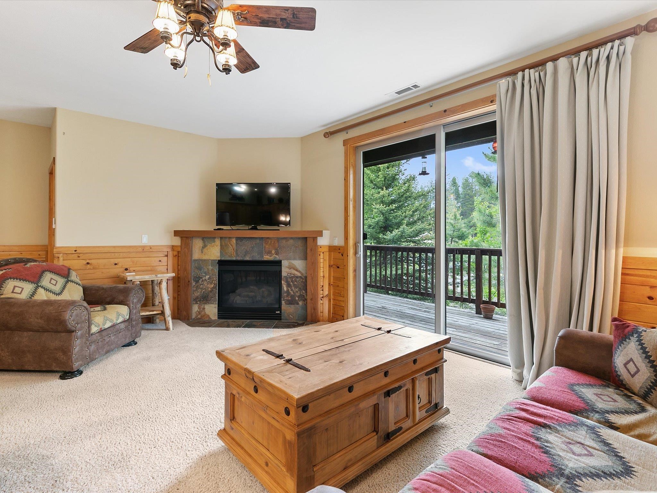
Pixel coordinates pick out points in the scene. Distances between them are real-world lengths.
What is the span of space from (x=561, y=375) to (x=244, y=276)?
373cm

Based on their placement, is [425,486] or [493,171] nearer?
[425,486]

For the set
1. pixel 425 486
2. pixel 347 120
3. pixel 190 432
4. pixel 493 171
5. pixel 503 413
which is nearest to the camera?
pixel 425 486

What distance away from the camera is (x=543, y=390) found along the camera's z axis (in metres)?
1.49

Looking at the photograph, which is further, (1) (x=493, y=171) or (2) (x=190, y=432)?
(1) (x=493, y=171)

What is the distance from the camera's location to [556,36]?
2.35m

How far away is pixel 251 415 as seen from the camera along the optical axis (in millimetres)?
1575

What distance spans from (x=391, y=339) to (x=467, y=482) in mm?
1065

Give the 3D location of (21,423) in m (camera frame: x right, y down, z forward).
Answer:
(-1.85, 1.07, 1.98)

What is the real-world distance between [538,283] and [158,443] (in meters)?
2.65

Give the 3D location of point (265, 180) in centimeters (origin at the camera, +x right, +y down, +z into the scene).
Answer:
(-93, -97, 485)

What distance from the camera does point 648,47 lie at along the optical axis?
208cm

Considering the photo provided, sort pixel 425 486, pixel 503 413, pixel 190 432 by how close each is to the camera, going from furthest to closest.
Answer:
pixel 190 432 → pixel 503 413 → pixel 425 486

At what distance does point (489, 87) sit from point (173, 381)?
3.58 metres

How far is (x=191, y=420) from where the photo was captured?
2035 mm

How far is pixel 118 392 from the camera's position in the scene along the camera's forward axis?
2.39 m

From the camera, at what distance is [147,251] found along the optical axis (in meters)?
4.36

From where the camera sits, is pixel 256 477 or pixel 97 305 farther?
pixel 97 305

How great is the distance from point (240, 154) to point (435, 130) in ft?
9.41

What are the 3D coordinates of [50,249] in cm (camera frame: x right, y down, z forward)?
(-357, 4, 422)

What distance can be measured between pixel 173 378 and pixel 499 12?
11.5ft

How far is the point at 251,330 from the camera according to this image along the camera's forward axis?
401cm

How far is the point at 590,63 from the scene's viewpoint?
222cm
